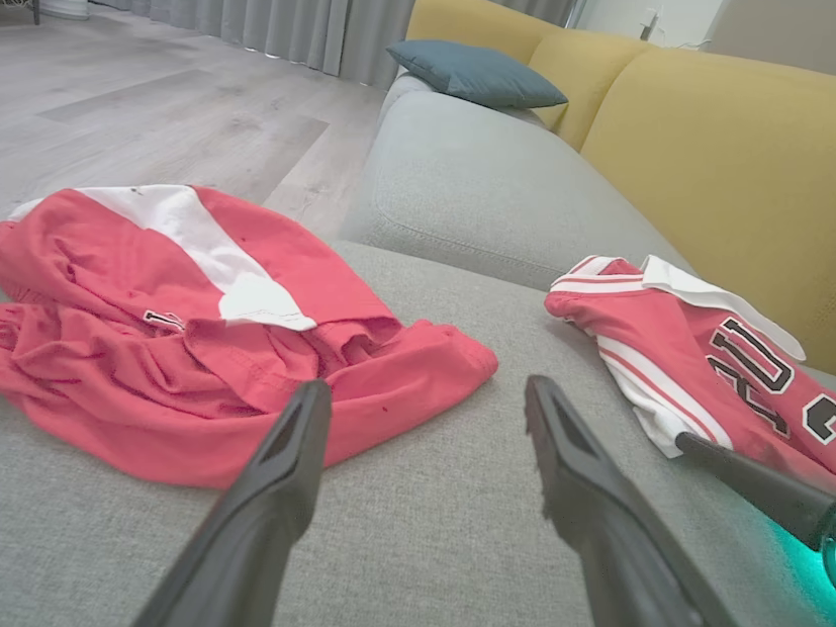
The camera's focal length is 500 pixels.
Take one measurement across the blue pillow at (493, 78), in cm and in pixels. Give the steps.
Actual size ≈ 64.4 cm
Endpoints: (389, 47), (566, 101)
Size in pixels = sqrt((566 - 389)^2 + (101 - 47)^2) = 185 px
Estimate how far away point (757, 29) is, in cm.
136.0
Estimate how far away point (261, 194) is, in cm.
138.3
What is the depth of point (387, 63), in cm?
334.5
